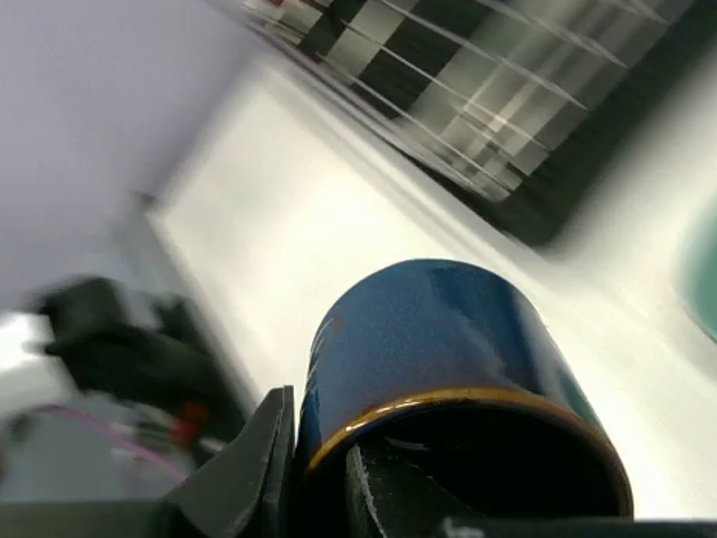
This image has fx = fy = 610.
- Roughly how far is the blue cup @ (441, 342) from the spot at (360, 274) in the actual scene?
- About 383 mm.
- the depth at the blue cup @ (441, 342)?
- About 110 mm from the camera.
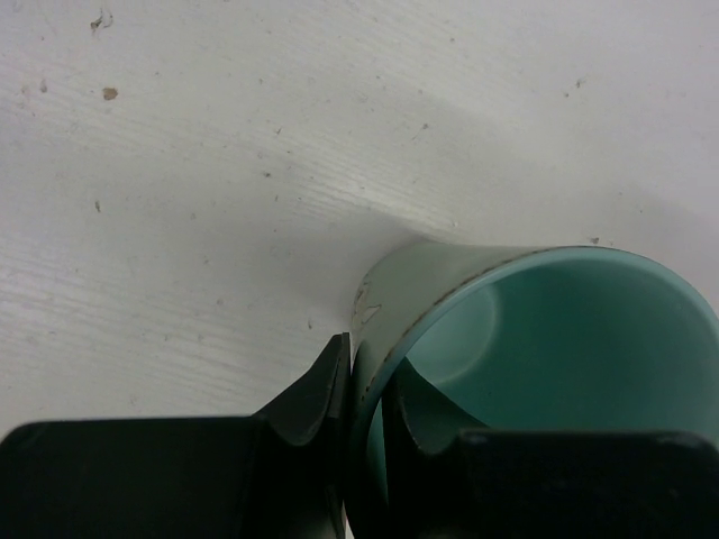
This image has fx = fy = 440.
- Roughly how far is the spot at (223, 411) from the spot at (102, 289) in the actual scene?
- About 79 mm.
- the depth at the green mug @ (539, 338)?
- About 175 mm from the camera.
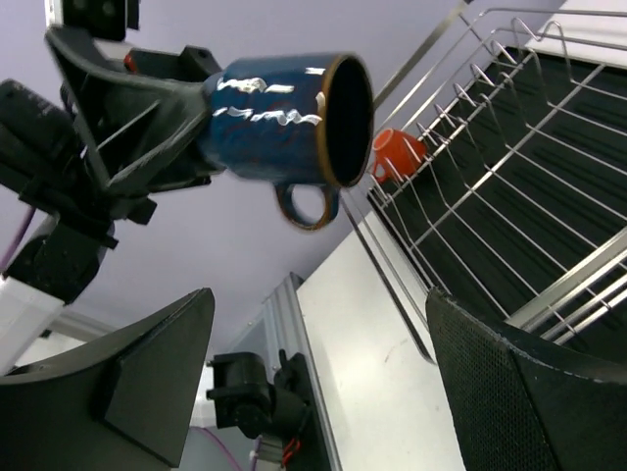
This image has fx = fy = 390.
- Roughly how far is the spot at (154, 26) from the blue mug @ (279, 118) in the actual scene?
- About 456 mm.
- the depth at the blue mug @ (279, 118)?
- About 161 mm from the camera.
